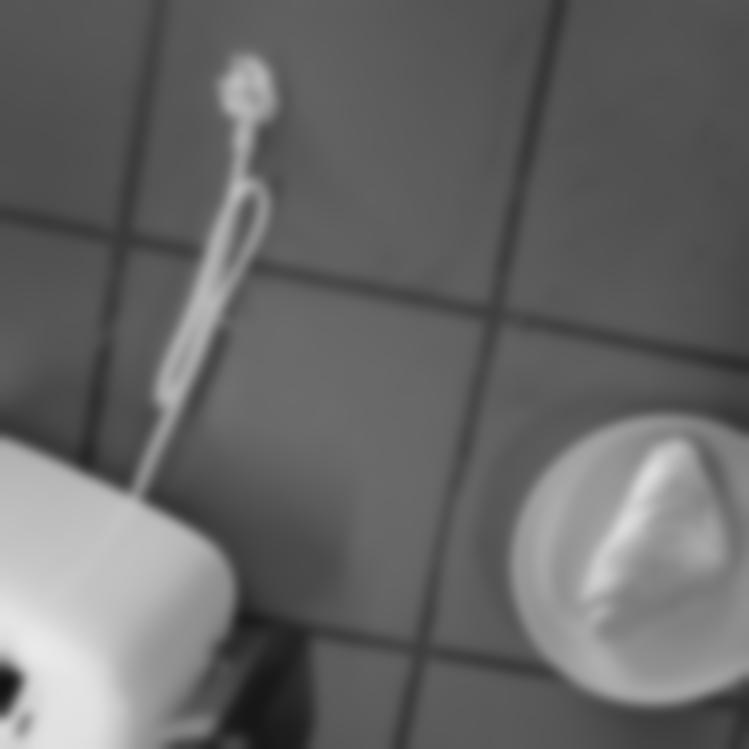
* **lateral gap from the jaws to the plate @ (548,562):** right 4 cm
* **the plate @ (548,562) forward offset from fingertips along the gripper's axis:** 32 cm
